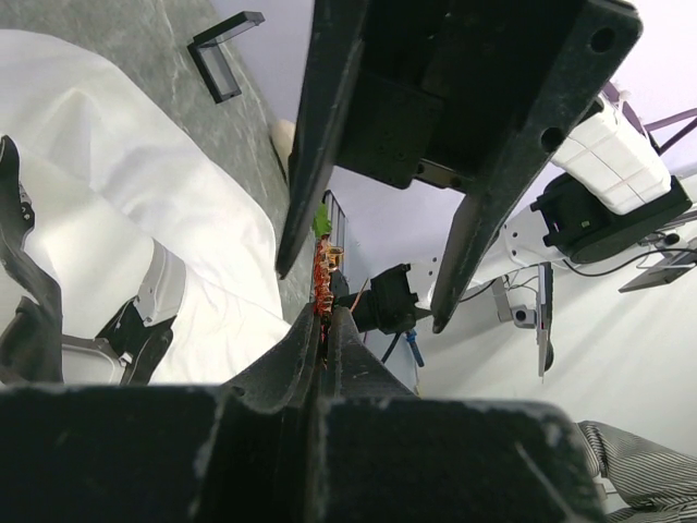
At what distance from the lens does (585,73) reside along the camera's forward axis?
13.7 cm

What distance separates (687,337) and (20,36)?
1.67m

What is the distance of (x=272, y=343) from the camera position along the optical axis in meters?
0.46

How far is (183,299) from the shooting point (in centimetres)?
32.1

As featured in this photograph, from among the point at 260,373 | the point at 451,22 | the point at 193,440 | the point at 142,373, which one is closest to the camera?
the point at 193,440

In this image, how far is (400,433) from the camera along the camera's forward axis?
0.03 metres

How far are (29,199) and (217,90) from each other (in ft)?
1.15

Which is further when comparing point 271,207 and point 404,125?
point 271,207

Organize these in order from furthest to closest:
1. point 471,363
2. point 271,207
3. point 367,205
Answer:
point 471,363 > point 367,205 > point 271,207

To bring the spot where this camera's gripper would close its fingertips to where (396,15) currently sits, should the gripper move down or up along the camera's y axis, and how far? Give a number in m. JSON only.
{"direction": "up", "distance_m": 0.110}

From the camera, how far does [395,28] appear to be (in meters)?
0.16

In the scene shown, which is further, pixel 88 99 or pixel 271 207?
pixel 271 207

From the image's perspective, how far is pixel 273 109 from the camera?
0.70 meters

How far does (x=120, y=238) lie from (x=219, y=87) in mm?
321

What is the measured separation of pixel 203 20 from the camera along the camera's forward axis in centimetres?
54.8

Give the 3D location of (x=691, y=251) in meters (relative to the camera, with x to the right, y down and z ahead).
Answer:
(0.633, -0.024, 0.776)

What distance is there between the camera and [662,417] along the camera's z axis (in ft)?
5.15

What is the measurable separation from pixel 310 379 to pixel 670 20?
822 millimetres

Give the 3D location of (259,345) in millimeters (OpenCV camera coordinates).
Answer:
(-90, 84, 438)

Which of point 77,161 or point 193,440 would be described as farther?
point 77,161

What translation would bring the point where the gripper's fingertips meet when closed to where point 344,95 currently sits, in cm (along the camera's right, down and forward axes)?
(0.5, -7.7, 0.0)

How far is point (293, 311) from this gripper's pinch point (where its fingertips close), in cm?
41.0

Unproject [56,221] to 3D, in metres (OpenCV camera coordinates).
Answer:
(-0.153, -0.022, 0.221)

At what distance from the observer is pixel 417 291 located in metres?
0.59

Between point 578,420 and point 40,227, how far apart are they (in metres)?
1.88

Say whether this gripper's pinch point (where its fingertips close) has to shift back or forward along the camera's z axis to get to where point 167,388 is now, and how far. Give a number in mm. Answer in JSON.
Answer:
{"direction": "back", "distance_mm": 114}

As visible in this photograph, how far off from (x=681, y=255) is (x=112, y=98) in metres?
0.94
